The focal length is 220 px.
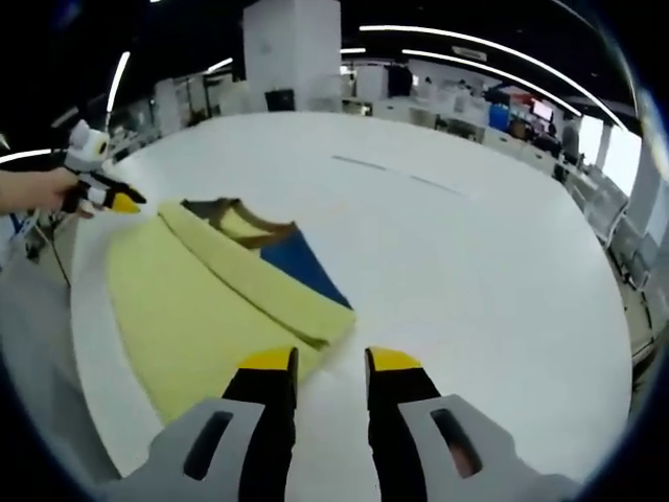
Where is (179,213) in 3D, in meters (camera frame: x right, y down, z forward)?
(-0.229, -0.058, 0.276)

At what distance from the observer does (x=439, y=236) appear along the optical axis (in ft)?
0.79

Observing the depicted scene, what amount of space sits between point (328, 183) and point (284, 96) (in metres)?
2.48

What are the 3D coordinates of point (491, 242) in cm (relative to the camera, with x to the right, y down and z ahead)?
(20.8, -1.3, 23.3)

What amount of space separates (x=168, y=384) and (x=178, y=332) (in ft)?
0.16

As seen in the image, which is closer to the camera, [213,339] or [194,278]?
[213,339]

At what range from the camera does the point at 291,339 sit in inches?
5.87

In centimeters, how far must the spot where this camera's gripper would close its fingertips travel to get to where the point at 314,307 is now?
4.5

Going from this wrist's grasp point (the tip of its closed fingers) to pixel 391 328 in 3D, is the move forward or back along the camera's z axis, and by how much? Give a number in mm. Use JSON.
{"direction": "forward", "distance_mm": 32}

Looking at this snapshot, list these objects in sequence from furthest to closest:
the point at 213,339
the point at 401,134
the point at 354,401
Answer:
the point at 401,134 → the point at 213,339 → the point at 354,401

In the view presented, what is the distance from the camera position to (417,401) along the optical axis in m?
0.06

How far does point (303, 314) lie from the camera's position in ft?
0.52

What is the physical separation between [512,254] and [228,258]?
0.34 m

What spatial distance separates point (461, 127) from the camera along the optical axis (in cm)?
304.4

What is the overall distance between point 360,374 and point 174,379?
0.14m

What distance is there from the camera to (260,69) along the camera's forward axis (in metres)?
2.21

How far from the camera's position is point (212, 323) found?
156mm

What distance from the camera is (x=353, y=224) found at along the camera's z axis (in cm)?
26.0

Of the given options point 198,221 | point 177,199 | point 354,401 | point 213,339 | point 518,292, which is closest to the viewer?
point 354,401

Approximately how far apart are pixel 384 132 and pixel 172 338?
75.7 centimetres

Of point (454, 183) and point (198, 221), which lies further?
point (454, 183)

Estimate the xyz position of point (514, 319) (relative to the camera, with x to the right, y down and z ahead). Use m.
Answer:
(0.176, 0.065, 0.151)

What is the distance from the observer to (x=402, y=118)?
186.2 centimetres

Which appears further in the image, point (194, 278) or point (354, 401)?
point (194, 278)

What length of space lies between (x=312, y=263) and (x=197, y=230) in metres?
0.16

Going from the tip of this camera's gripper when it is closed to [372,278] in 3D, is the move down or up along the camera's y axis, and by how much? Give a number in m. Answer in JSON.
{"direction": "up", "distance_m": 0.031}

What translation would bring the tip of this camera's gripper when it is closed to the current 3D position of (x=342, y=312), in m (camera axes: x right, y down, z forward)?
(-0.003, -0.011, 0.033)
